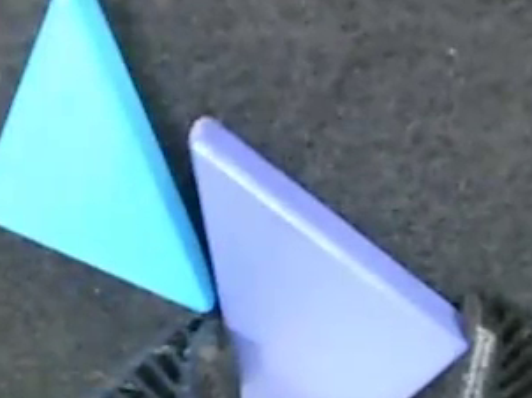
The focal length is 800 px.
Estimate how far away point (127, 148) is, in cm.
10.7
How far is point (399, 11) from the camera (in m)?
0.100
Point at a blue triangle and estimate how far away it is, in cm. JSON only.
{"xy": [94, 145], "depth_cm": 10.7}
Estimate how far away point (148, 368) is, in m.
0.107
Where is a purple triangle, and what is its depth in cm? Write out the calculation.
Position in the image: (314, 303)
Edge pixels: (224, 318), (415, 278)
Apparent size = √((415 - 224)² + (318 - 278)²) = 195 px
True size ≈ 2.9 cm
Depth = focal length × true size / apparent size = 800 × 2.9 / 195 = 11.9 cm
